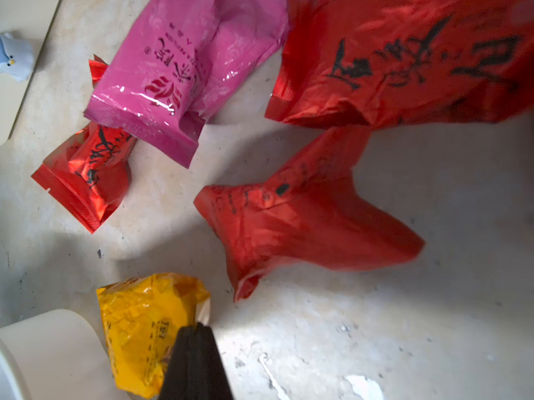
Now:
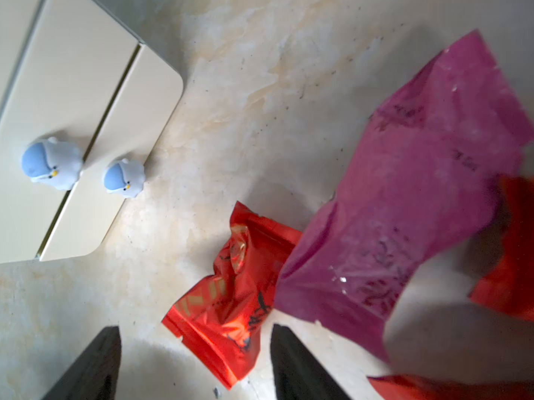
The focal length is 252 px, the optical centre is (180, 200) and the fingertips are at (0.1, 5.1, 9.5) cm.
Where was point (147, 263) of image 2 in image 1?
[47, 150]
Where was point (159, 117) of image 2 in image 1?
out of view
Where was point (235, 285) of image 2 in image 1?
[90, 133]
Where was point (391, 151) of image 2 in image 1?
out of view
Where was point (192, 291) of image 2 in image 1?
[58, 147]
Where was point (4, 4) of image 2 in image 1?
out of view
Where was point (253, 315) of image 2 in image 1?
[94, 149]
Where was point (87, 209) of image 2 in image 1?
out of view
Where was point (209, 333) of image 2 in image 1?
[66, 177]
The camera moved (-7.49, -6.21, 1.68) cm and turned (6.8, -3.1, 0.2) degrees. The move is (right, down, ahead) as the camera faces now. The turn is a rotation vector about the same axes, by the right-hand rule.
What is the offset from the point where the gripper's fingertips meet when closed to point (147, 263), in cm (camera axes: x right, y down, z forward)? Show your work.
Same point in image 1: (47, 150)
Lens distortion: small
With the camera's turn undone = (47, 150) rotated by (-6.8, 3.1, -0.2) degrees = (66, 182)
Shift in x = 66 − 147 = -81 px
Pixels from centre = 66 − 180 = -114 px
Depth = (focal length × move right − pixels from centre × move ahead) / shift = (252 × (-7.49) − (-114) × 1.68) / (-81) = (-1887.48 − (-191.52)) / (-81) = -1695.96 / (-81) = 20.9 cm
Right of the camera ≈ -2.7 cm
Down from the camera ≈ 4.9 cm
From the fingertips = (right, down, depth) − fingertips = (-2.7, 4.9, 20.9) − (0.1, 5.1, 9.5) = (-2.8, -0.2, 11.4) cm
Between the fingers? no
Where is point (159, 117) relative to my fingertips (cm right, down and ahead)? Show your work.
Same point in image 1: out of view, so can't triangulate
Depth ≈ 19.2 cm
Right of the camera ≈ -1.6 cm
Down from the camera ≈ -5.9 cm
From the fingertips = (right, down, depth) − fingertips = (-1.6, -5.9, 19.2) − (0.1, 5.1, 9.5) = (-1.7, -11.0, 9.7) cm
Between the fingers? no
